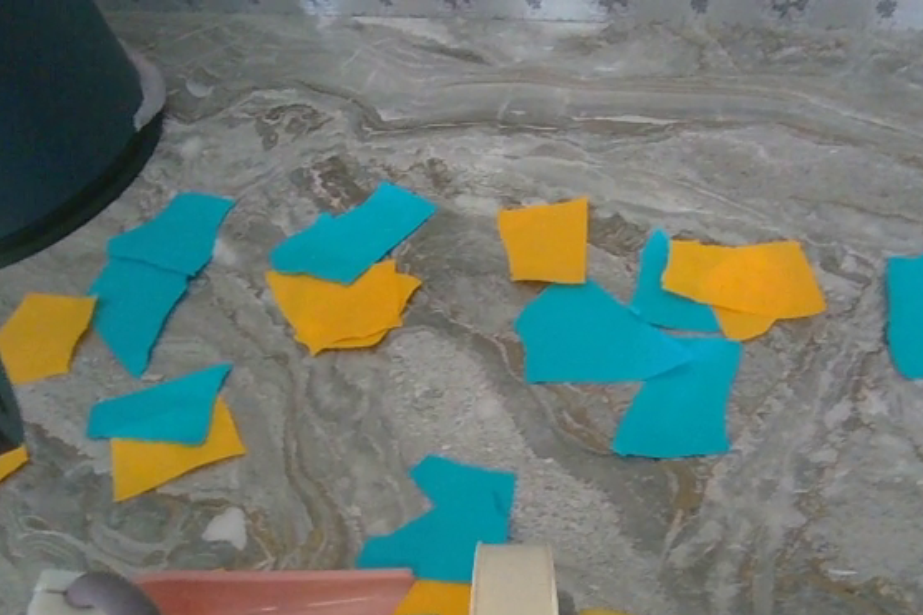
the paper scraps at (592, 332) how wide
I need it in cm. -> 7.1 cm
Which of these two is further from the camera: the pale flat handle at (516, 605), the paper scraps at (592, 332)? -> the paper scraps
